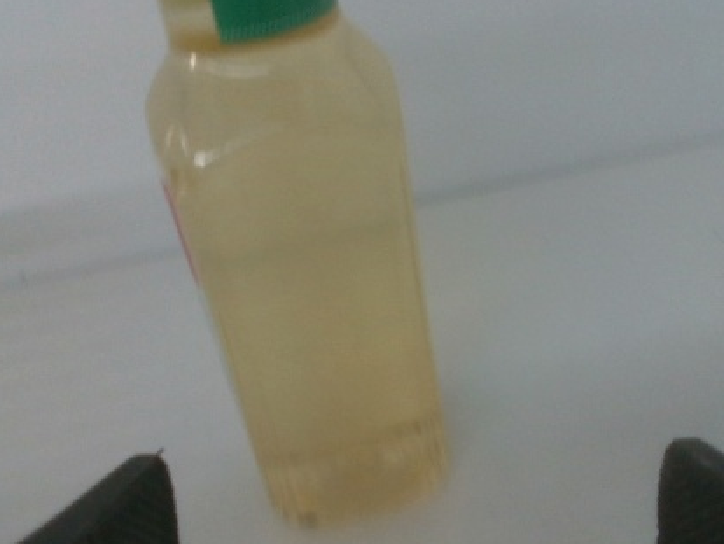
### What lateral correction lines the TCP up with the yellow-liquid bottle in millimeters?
Around 30 mm left.

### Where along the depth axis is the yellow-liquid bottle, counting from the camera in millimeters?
That's 176 mm.

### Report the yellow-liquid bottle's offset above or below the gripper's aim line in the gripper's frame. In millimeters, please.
Jog 47 mm up.

